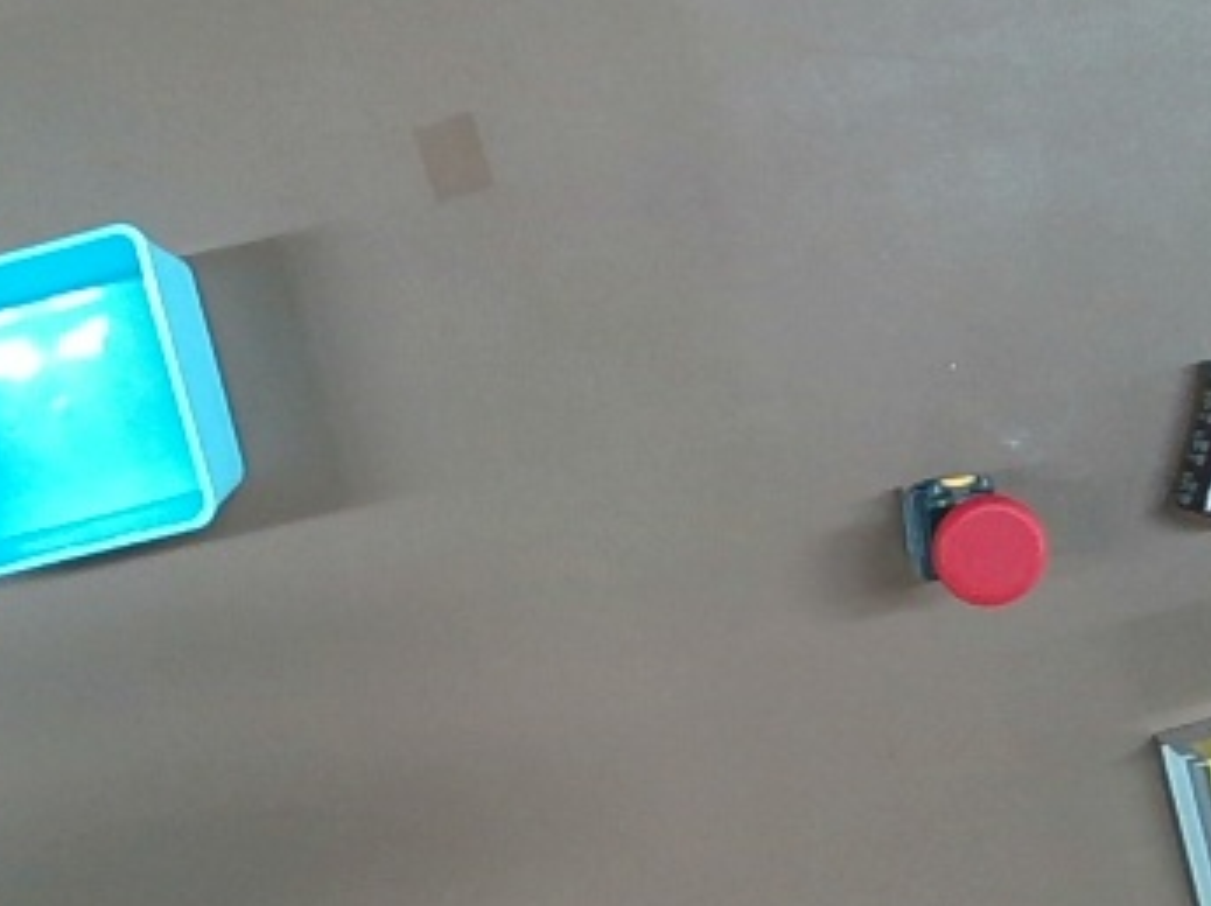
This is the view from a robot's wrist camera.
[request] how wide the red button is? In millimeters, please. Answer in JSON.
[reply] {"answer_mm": 37}
